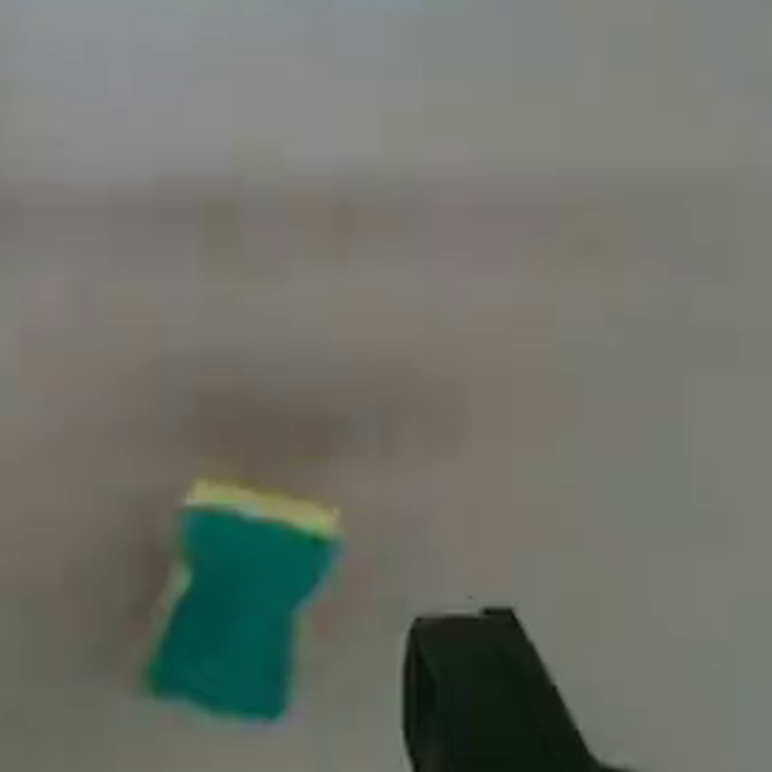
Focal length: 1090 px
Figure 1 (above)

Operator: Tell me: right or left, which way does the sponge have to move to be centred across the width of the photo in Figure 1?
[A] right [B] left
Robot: A
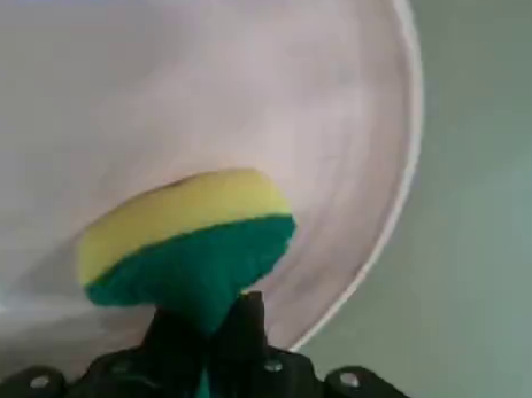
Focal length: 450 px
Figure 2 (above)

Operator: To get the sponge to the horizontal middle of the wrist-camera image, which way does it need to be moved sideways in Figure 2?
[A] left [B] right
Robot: B
